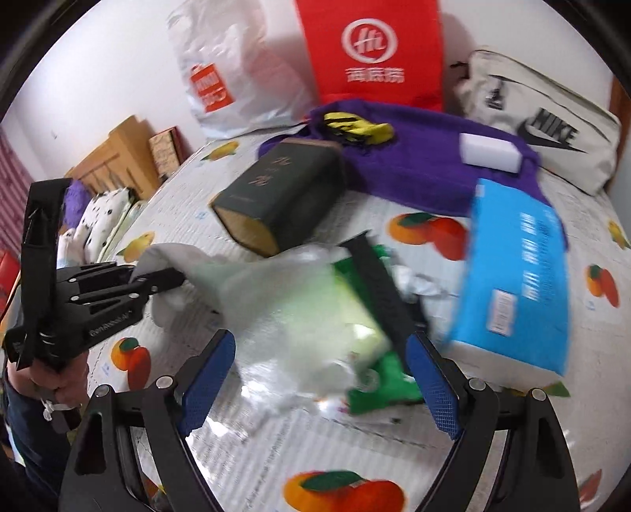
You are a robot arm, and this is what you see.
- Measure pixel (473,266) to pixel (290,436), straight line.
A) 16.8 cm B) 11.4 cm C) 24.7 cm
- A) 16.8 cm
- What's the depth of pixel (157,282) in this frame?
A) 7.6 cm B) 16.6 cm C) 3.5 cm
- B) 16.6 cm
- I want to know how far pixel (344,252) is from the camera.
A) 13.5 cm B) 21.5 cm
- B) 21.5 cm
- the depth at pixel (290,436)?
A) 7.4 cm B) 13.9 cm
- B) 13.9 cm
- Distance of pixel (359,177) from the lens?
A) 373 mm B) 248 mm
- B) 248 mm
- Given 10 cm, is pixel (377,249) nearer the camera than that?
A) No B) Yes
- A) No
